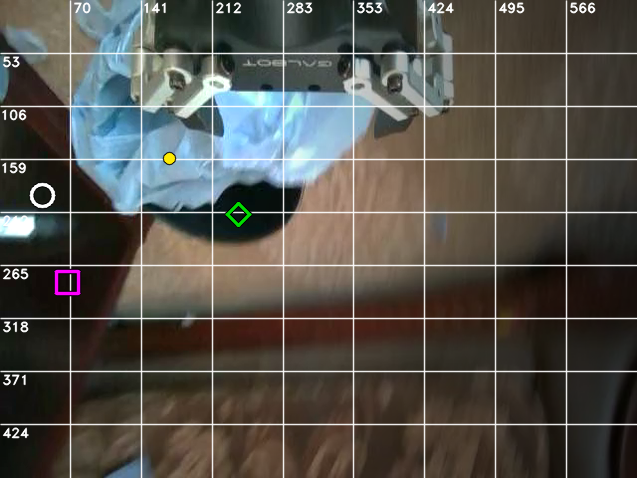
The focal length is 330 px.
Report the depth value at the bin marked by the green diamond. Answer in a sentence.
The distance between the lens and the bin marked by the green diamond is 17.5 inches.
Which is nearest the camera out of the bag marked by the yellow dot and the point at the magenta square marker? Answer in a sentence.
Of the bag marked by the yellow dot and the point at the magenta square marker, the shallower in depth is the bag marked by the yellow dot.
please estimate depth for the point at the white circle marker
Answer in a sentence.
The camera is separated from the point at the white circle marker by 24.3 inches.
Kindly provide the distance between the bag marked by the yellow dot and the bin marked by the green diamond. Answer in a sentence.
A string stretched from the bag marked by the yellow dot to the bin marked by the green diamond would measure 5.6 inches.
